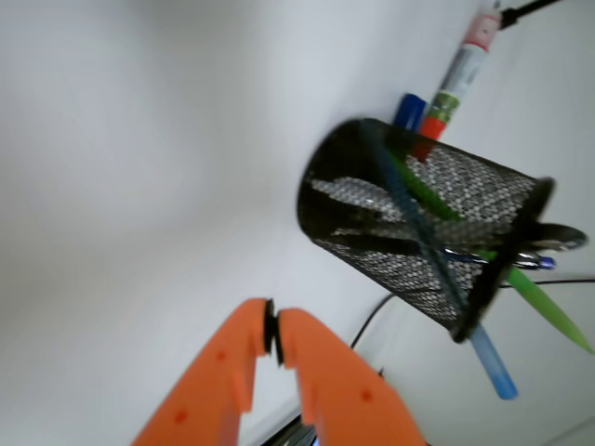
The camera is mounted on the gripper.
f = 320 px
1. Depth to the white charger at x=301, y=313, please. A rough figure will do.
not found
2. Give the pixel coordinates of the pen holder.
x=419, y=228
